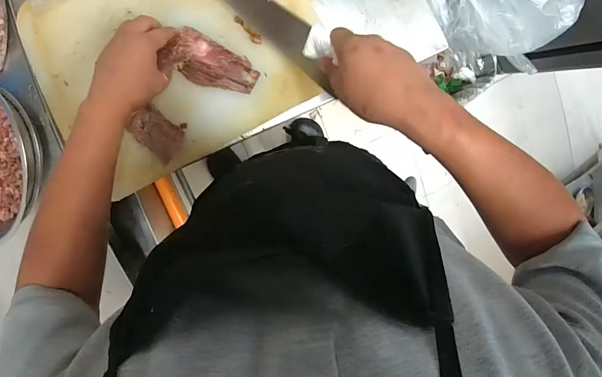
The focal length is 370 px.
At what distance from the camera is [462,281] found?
21.5 cm

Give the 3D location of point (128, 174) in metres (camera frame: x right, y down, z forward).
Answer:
(-0.231, -0.015, 0.455)

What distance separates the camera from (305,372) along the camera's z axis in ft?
0.595

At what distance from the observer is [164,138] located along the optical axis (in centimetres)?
43.8

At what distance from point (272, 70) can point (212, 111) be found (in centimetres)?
9.2

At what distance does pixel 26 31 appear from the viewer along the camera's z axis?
0.386 meters

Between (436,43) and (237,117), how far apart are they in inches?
12.49

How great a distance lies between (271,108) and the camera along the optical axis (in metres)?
0.460

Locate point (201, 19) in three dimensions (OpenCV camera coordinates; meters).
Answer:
(-0.123, -0.215, 0.421)

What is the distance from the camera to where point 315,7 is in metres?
0.459

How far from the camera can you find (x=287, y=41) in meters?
0.420

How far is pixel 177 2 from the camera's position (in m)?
0.411

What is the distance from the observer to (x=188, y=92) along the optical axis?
17.30 inches

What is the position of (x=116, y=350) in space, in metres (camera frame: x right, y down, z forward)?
(-0.115, 0.111, 0.202)

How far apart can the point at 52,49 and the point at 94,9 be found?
85mm
